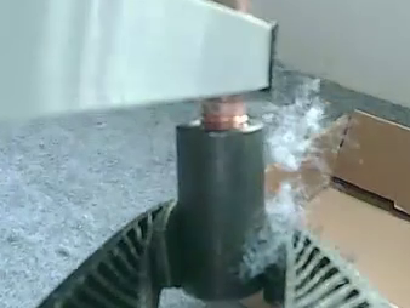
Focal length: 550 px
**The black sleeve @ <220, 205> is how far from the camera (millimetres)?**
About 109 mm.

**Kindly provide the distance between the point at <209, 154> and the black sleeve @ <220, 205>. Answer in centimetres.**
About 1.1 cm.

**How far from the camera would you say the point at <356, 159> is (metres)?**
About 0.370 m.

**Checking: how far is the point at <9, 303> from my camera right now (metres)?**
About 0.301 m.

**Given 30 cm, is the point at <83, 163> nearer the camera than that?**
No.

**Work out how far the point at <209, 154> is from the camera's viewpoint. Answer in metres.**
About 0.107 m.

